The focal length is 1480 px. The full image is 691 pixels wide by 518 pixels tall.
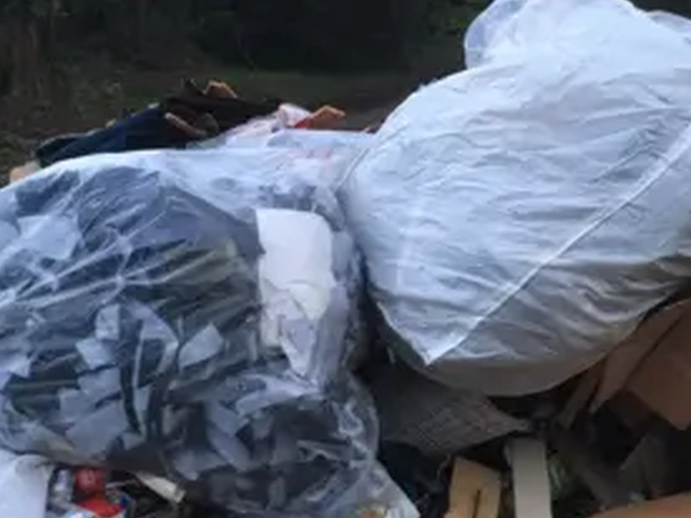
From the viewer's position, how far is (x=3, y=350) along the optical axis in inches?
132

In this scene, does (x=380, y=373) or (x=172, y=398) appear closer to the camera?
(x=172, y=398)

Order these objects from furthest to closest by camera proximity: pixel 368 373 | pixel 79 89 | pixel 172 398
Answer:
pixel 79 89 → pixel 368 373 → pixel 172 398

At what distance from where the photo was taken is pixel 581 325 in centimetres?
340

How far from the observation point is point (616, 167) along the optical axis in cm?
347

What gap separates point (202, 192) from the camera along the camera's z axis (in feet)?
11.6

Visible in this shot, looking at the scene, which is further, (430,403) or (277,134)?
(277,134)

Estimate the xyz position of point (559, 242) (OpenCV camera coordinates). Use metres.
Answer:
(0.49, -0.04, 3.40)

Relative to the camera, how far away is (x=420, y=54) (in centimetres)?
1896

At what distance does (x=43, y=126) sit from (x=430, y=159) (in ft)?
32.7

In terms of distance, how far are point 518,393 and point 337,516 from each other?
557 mm

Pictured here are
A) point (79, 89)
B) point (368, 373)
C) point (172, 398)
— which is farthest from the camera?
point (79, 89)

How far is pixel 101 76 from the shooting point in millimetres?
14736

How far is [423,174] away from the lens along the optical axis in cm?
362

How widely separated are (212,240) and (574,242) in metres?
0.83

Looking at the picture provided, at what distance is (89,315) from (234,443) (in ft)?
1.42

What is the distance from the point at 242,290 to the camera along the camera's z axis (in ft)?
10.9

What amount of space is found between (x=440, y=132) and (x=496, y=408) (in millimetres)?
717

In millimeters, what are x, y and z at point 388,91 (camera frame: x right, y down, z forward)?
(475, -1855, 16530)

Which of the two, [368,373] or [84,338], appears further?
[368,373]

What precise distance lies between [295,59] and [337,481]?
49.6 feet

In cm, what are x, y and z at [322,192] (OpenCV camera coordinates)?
(-6, -17, 380)

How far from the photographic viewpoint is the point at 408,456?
3.81m
